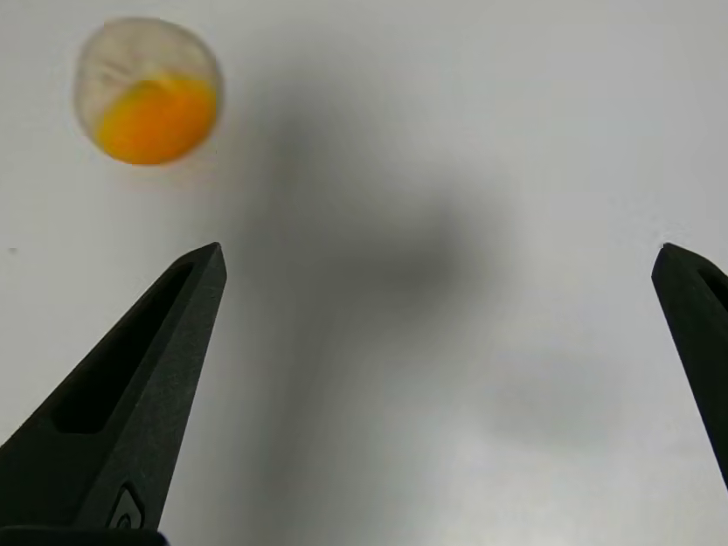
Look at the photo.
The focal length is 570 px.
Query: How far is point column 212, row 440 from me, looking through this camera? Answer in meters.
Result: 0.268
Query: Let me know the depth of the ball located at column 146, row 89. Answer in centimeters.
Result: 26.4
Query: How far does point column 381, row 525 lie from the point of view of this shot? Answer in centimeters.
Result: 25.6
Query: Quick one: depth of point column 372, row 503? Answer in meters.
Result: 0.258
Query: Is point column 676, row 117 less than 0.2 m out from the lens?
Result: no
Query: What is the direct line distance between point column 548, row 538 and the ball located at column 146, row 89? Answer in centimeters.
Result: 27.4
